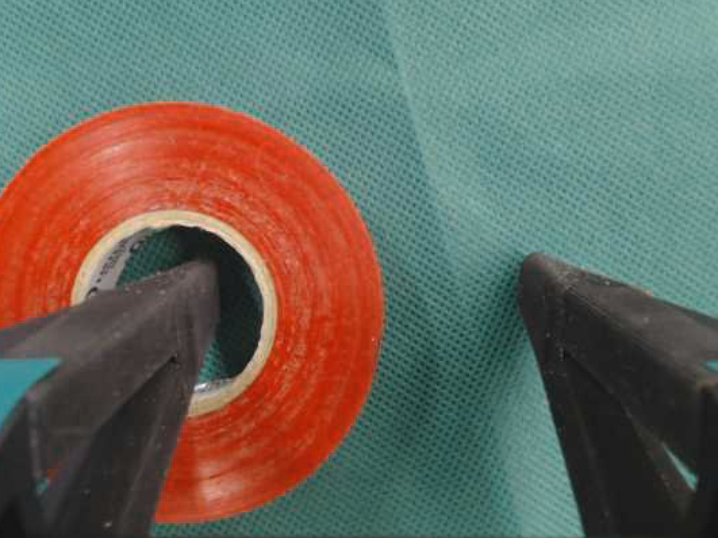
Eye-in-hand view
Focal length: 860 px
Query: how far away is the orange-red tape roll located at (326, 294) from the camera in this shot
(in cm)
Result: Estimated at 14.2 cm.
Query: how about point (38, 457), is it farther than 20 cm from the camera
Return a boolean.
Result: false
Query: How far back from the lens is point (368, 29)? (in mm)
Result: The depth is 159 mm.
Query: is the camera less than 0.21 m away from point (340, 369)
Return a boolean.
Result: true
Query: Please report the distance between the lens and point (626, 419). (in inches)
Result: Maybe 5.2 in.
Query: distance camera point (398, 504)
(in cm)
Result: 16.3 cm, roughly.
